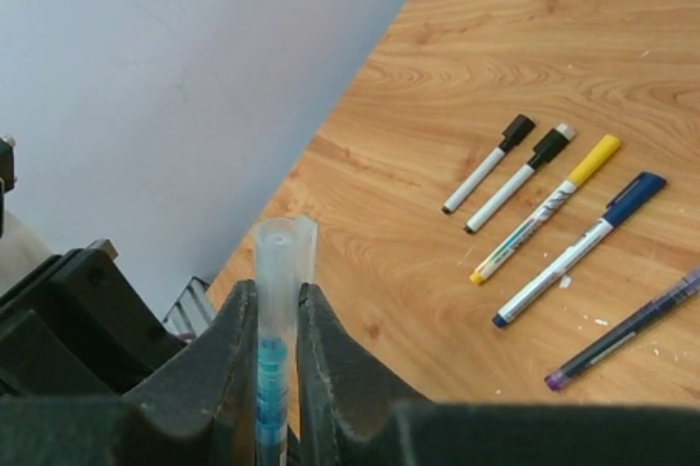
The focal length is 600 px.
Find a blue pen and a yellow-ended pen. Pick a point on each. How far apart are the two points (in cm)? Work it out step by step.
Blue pen: at (648, 182), depth ≈ 37.7 cm
Yellow-ended pen: at (609, 144), depth ≈ 41.7 cm
Difference in the image plane ≈ 2.9 cm
Depth difference = 41.7 − 37.7 = 4.0 cm
Distance = √(difference in the image plane² + depth difference²) = √(2.9² + 4.0²) = 4.9 cm
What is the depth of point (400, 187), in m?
0.604
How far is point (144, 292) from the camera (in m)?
0.866
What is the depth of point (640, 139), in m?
0.411
